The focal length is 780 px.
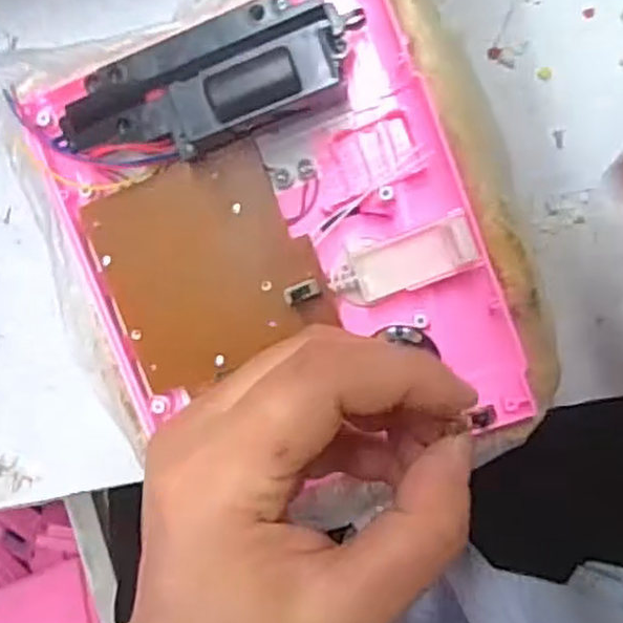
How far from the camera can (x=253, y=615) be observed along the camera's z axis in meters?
0.187

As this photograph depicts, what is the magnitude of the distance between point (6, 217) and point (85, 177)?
0.061m

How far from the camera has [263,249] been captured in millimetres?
269

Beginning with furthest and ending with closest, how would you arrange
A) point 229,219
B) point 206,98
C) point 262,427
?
point 229,219, point 206,98, point 262,427

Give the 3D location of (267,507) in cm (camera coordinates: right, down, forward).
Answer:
(-1.1, 4.7, 18.5)

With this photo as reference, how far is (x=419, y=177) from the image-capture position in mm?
270

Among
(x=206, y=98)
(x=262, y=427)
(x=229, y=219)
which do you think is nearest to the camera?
(x=262, y=427)

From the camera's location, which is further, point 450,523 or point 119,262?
point 119,262

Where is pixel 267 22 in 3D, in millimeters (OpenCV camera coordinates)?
(-14, -91, 244)

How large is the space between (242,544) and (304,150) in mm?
142

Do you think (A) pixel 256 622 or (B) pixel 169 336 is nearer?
(A) pixel 256 622

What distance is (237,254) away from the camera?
0.885ft

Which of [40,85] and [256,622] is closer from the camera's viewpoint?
[256,622]

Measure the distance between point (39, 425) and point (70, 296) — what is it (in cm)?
7.9

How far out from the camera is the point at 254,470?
181 mm

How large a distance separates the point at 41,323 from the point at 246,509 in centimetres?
17.7

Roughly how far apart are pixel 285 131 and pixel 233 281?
5.5 centimetres

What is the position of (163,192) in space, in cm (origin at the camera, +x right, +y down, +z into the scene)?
(-5.2, -4.2, 26.9)

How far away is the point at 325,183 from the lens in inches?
10.78

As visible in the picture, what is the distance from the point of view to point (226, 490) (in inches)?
7.09

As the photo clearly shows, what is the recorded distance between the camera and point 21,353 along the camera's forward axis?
12.75 inches

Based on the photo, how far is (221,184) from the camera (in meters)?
0.267

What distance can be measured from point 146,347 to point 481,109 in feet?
0.469
